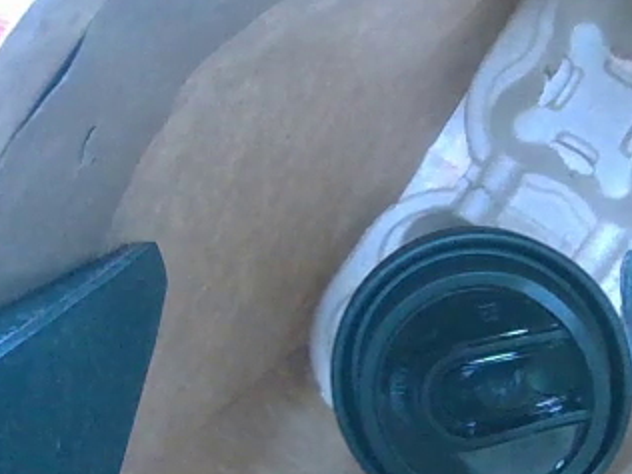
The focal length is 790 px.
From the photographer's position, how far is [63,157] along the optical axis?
0.11 m

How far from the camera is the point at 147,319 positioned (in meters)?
0.15

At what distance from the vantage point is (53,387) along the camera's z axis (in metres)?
0.11

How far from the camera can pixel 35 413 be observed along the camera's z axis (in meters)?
0.11

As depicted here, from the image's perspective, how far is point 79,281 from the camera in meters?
0.13

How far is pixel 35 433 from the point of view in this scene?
0.11 meters

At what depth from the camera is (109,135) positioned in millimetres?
120

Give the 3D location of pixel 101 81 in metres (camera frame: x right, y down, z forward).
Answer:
(-0.029, -0.022, 0.110)

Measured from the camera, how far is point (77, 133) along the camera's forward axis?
0.369 ft

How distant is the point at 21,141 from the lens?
0.10 meters

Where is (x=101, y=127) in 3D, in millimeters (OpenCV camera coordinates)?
(-31, -16, 117)

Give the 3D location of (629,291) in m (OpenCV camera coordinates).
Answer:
(0.059, 0.010, 0.144)
